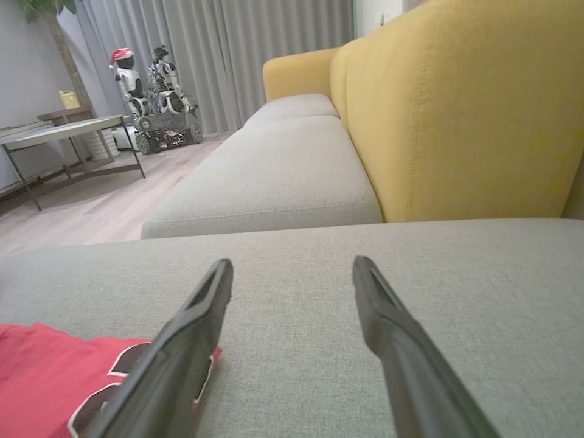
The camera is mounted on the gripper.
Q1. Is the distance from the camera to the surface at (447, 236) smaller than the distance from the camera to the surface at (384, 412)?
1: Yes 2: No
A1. 2

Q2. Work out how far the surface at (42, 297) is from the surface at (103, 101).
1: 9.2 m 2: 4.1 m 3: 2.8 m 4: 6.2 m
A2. 2

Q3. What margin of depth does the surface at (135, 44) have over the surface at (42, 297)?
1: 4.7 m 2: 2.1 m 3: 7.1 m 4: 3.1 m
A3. 4

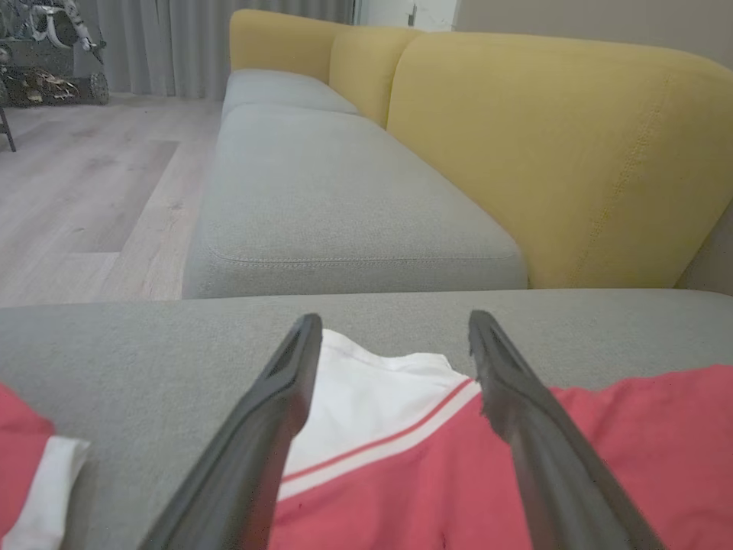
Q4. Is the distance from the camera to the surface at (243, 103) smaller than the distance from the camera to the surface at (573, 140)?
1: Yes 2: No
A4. 2

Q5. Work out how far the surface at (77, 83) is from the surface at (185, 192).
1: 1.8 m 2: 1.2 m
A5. 1

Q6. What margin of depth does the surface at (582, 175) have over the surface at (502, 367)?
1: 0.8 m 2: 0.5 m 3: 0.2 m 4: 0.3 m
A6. 2

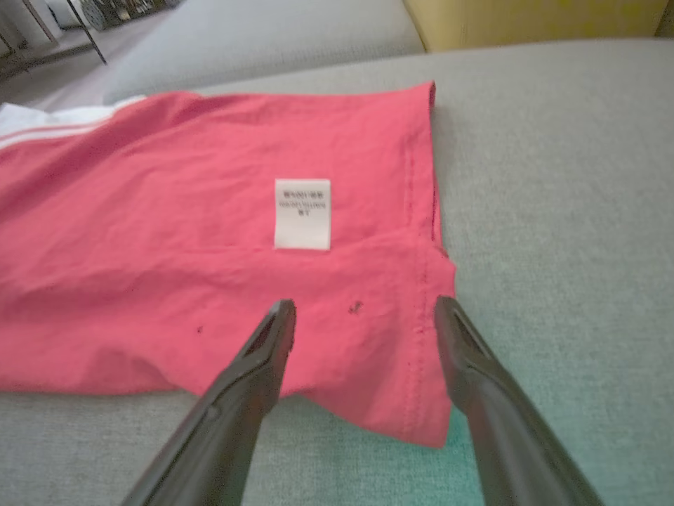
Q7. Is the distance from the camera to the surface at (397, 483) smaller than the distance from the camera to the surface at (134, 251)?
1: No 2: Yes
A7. 2

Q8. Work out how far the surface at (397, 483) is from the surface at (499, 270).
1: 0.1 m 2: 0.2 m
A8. 1

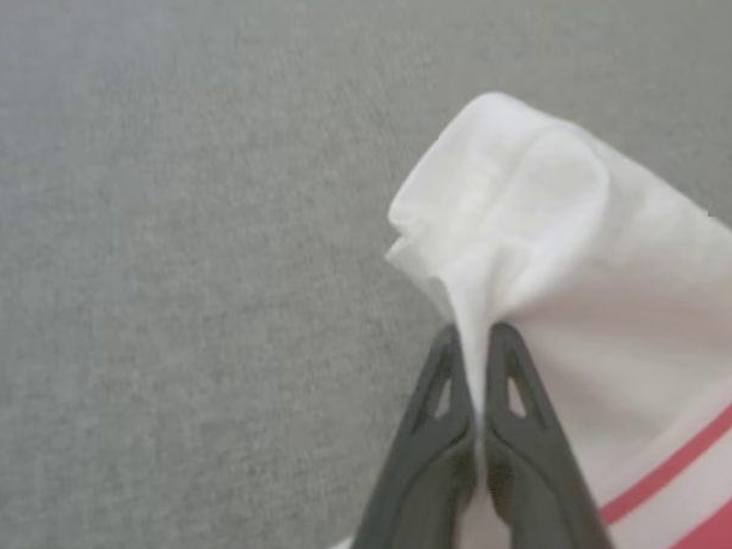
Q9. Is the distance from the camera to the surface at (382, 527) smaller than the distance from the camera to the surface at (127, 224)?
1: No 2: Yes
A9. 2

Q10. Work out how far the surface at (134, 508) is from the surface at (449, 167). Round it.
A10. 0.1 m

